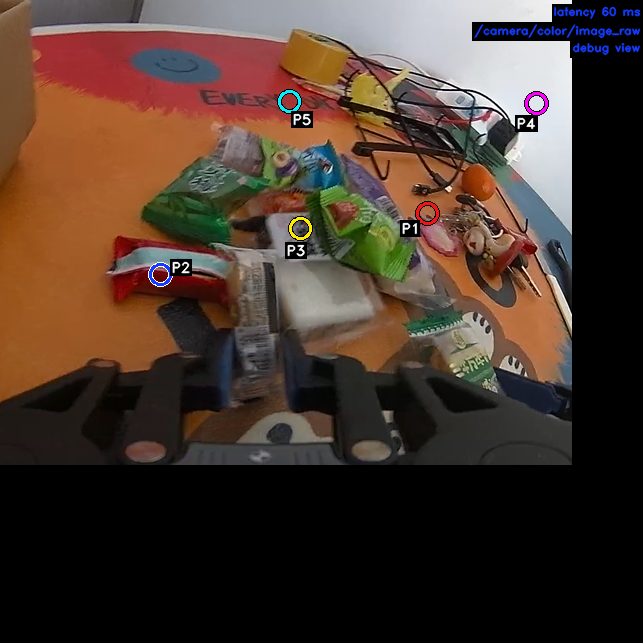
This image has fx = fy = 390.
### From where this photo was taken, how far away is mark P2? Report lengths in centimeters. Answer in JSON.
{"estimate_cm": 16.4}

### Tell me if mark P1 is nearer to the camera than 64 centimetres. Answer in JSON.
{"estimate": true}

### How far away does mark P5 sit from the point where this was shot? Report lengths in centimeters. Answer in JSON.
{"estimate_cm": 39.0}

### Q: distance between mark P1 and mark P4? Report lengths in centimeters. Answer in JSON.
{"estimate_cm": 47.6}

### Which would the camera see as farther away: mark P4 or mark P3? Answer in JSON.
{"estimate": "mark P4"}

